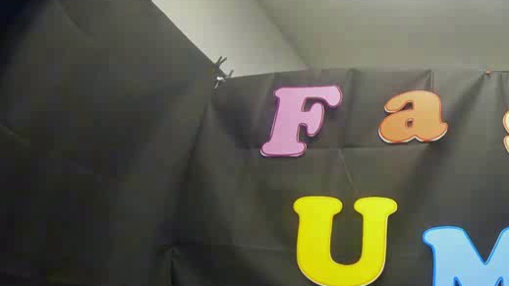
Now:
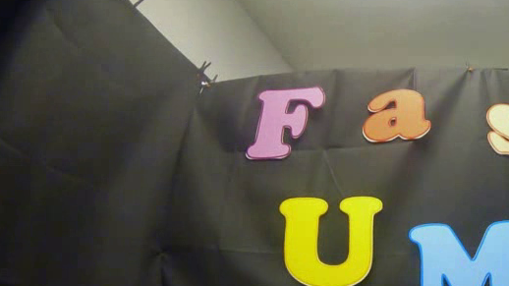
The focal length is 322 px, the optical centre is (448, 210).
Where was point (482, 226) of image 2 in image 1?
[496, 230]
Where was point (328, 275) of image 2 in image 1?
[340, 275]
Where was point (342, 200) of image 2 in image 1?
[356, 201]
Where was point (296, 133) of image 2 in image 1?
[312, 131]
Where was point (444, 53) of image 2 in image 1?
[460, 55]
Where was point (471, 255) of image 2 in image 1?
[483, 258]
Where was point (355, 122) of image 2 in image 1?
[371, 122]
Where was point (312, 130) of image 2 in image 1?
[328, 128]
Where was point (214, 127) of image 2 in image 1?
[229, 122]
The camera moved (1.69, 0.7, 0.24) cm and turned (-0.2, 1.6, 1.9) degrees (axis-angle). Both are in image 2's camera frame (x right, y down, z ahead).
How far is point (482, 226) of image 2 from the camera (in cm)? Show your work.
Same point in image 1: (496, 230)
Lens distortion: small
Corrected for the turn = (496, 230) rotated by (0.2, -1.6, -1.9) degrees = (487, 227)
Parallax in x = 487 − 482 = 5 px, too small to triangulate
Depth by eye ≈ 96.0 cm
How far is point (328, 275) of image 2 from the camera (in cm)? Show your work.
Same point in image 1: (340, 275)
Lens distortion: too large to triangulate
Depth by eye ≈ 88.8 cm
